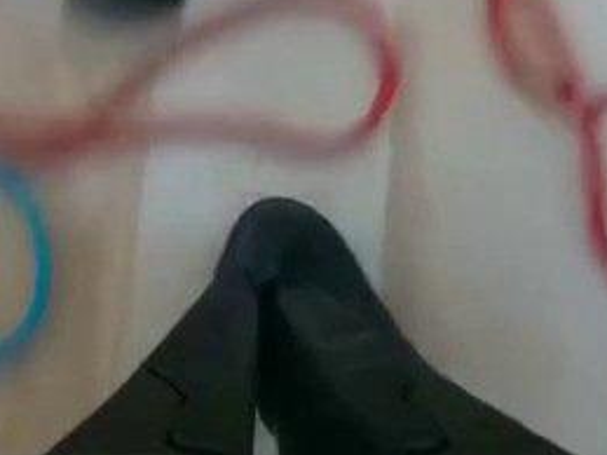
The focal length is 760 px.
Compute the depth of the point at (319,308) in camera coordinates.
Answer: 9.3 centimetres.
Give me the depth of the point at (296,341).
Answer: 8.6 centimetres.
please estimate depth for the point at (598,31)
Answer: 15.4 centimetres.
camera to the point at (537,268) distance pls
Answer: 14.8 centimetres.
